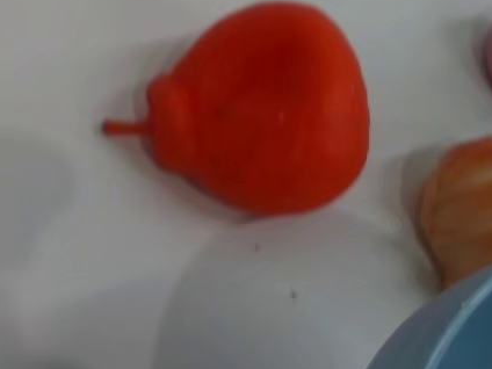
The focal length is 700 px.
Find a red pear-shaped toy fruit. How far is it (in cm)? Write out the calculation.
Position in the image: (259, 115)
Opposite edges: (194, 183), (349, 44)
Span in pixels = sqrt((349 - 194)^2 + (183 - 44)^2) = 208 px
Physical span: about 7.9 cm
Depth = focal length * physical span / span in pixels = 700 * 7.9 / 208 = 26.6 cm
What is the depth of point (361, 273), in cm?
30.5
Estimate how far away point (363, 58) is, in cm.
35.9
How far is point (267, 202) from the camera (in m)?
0.27
